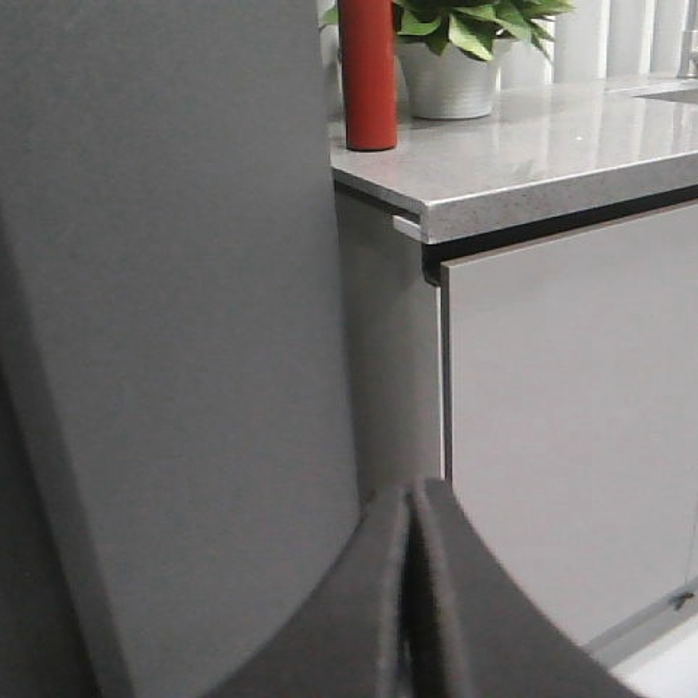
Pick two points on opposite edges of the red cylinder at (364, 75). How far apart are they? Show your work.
Real size ~ 6.7 cm
Edges: (342, 76), (394, 74)
Size in pixels = sqrt((394 - 342)**2 + (76 - 74)**2) = 52 px
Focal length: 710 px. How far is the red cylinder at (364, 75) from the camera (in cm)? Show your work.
Depth = focal length * real size / size in pixels = 710 * 6.7 / 52 = 91.5 cm
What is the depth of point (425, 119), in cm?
114.3
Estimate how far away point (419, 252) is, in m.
0.762
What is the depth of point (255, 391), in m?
0.623
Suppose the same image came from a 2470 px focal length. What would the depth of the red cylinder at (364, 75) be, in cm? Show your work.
Depth = focal length * real size / size in pixels = 2470 * 6.7 / 52 = 318.2 cm
